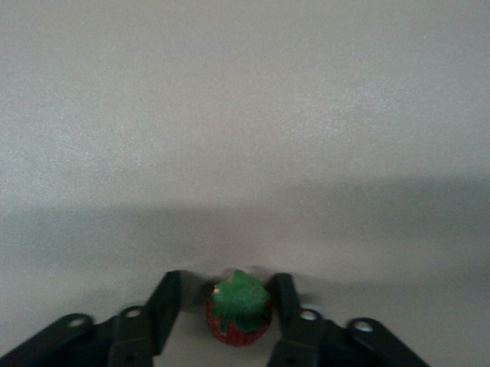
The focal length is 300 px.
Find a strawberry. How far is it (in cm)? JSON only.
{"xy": [239, 307], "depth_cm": 13.3}
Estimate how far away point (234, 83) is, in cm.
14.7
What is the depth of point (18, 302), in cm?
15.3
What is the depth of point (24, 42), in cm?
14.7
